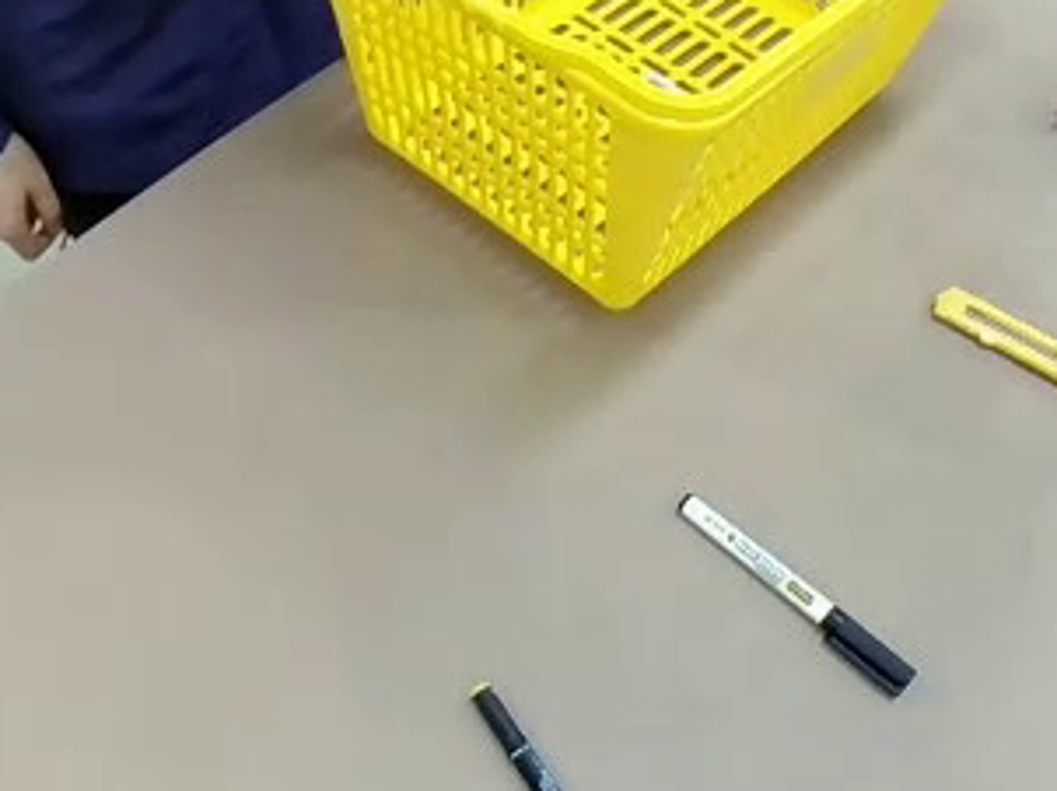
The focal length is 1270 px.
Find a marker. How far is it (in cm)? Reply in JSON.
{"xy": [785, 582], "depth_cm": 58.7}
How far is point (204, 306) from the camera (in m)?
0.631
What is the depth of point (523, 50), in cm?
48.8
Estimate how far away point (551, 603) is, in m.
0.577
